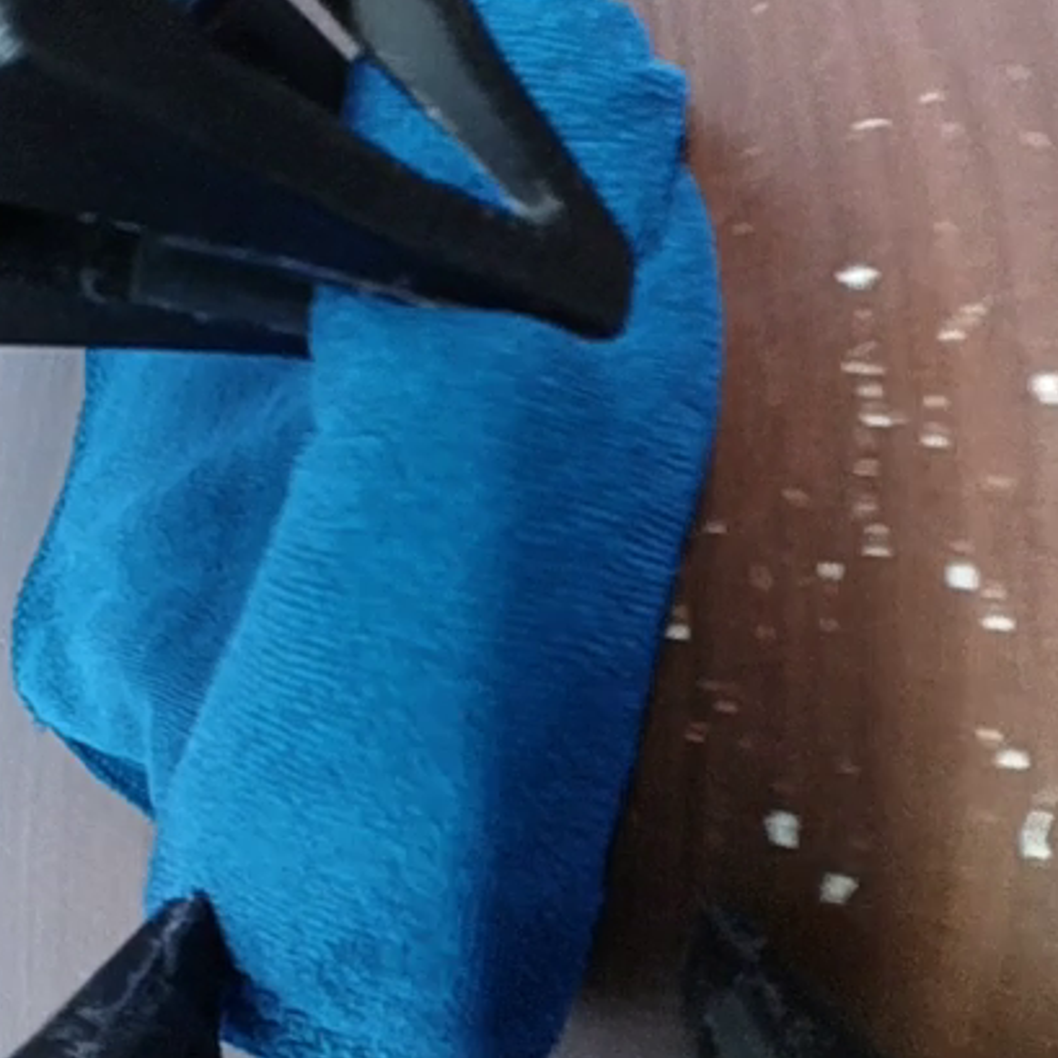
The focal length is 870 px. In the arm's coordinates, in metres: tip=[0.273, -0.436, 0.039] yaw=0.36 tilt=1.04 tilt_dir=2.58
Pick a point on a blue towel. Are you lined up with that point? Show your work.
Blue towel: at (345, 601)
Where the gripper would land if lowered straight down: (447, 951)
Offset right in the picture: about 0.004 m
Offset up in the picture: about 0.039 m
Picture right, in the arm's axes = (cos(yaw), sin(yaw)) = (cos(0.36), sin(0.36)) = (0.936, 0.352)
Picture up, in the arm's axes = (-sin(yaw), cos(yaw)) = (-0.352, 0.936)
Move = offset right * picture right + offset up * picture up = 0.004 * (0.936, 0.352) + 0.039 * (-0.352, 0.936) = (-0.010, 0.038) m
Target = tip + move = (0.273, -0.436) + (-0.010, 0.038) = (0.263, -0.398) m
Length of the move = sqrt((-0.010)^2 + 0.038^2) = 0.039 m
Lined up (within 0.02 m)? 0.039 >= 0.02, so no
